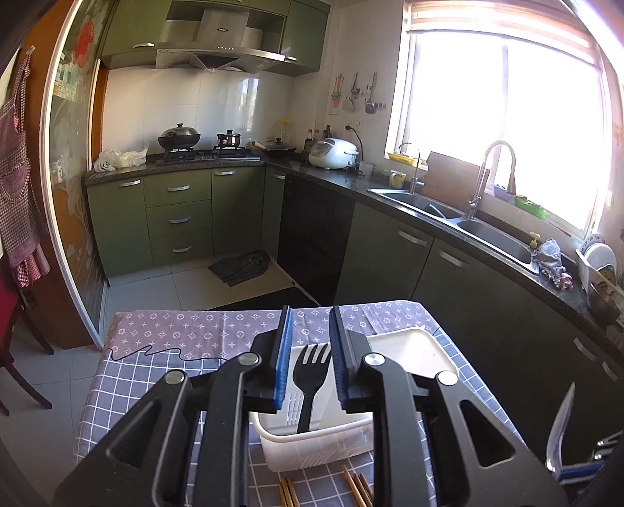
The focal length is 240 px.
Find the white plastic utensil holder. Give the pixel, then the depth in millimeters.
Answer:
[421, 351], 170 millimeters

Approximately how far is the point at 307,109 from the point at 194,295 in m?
1.772

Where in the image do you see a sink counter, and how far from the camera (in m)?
(468, 222), 0.937 m

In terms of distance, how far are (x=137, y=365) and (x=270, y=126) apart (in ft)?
7.354

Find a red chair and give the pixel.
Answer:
(5, 309)

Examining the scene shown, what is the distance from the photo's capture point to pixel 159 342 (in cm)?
29.9

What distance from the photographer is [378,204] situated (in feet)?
3.049

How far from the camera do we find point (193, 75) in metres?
1.379

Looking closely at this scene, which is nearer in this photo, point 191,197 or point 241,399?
point 241,399

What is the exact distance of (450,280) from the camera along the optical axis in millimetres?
724

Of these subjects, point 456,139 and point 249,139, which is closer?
point 456,139

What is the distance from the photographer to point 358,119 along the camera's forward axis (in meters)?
1.557

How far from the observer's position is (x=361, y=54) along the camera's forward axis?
133.6 centimetres

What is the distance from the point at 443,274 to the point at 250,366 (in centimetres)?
82.9

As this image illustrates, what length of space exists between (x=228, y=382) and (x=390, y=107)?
1729 millimetres

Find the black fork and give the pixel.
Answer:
(310, 376)

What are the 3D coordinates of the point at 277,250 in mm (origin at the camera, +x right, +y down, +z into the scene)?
(-240, -40, 1754)

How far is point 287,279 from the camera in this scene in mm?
1757

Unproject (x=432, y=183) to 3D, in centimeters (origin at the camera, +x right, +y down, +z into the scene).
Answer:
(68.6, -40.6, 118.3)

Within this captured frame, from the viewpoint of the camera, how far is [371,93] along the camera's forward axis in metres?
1.403

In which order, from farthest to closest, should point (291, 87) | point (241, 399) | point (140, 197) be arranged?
point (291, 87), point (140, 197), point (241, 399)
